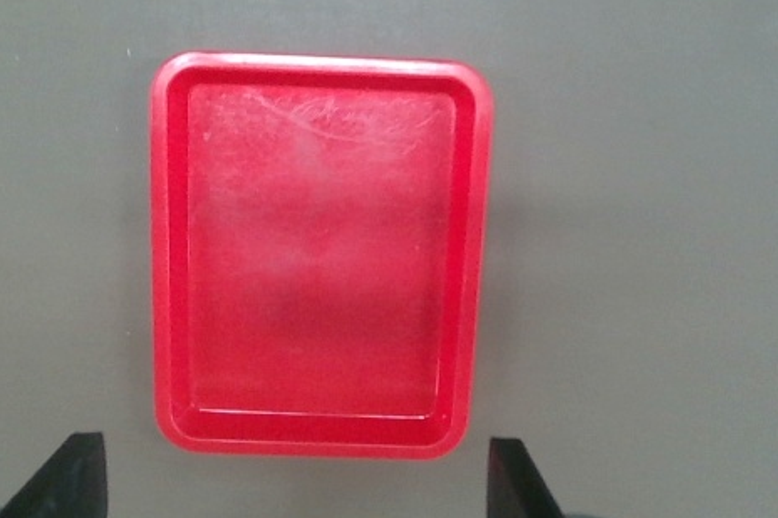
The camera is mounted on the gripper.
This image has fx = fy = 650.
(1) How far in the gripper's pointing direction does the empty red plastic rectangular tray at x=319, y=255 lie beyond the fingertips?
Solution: 38.8 centimetres
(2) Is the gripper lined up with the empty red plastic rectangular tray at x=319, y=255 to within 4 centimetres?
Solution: Yes
